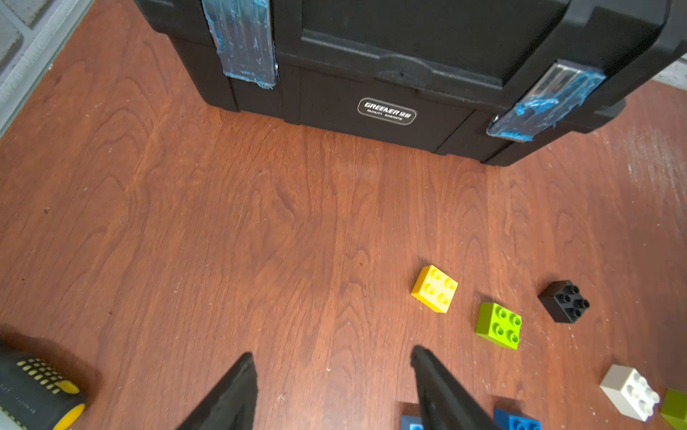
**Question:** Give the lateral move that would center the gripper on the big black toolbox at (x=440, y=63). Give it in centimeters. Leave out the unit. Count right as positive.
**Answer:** +7.9

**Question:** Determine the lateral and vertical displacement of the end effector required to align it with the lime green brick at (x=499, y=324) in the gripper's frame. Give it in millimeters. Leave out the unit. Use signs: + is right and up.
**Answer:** (+157, -106)

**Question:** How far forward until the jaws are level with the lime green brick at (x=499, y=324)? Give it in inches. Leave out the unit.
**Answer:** 4.1

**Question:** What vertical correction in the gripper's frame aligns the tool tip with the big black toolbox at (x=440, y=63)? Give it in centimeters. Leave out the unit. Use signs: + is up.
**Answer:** +10.4

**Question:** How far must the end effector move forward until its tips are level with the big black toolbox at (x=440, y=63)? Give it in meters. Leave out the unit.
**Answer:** 0.156

